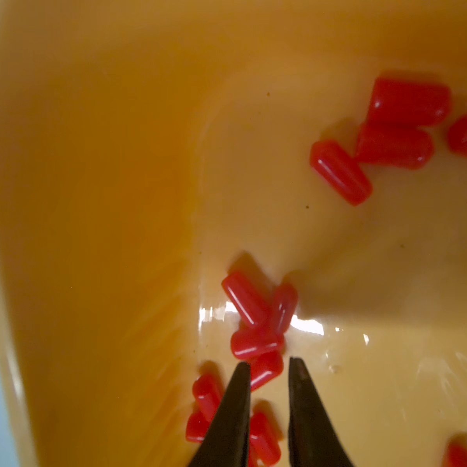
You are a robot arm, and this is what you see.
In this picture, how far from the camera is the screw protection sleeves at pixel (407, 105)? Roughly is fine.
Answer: ~8 cm
